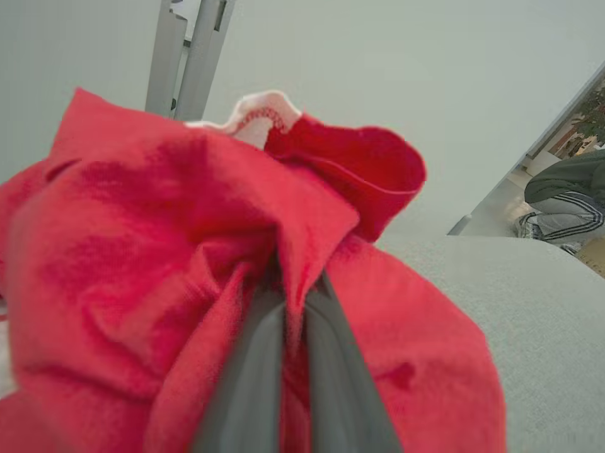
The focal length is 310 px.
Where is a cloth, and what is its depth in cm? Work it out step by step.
Location: (573, 221)
Endpoints: (566, 193), (577, 242)
Size in pixels = sqrt((577 - 566)^2 + (242 - 193)^2) = 50 px
Physical size: about 26.6 cm
Distance = focal length * physical size / size in pixels = 310 * 26.6 / 50 = 164.9 cm
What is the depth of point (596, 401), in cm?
27.0
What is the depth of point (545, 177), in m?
1.683
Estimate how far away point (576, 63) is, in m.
0.693
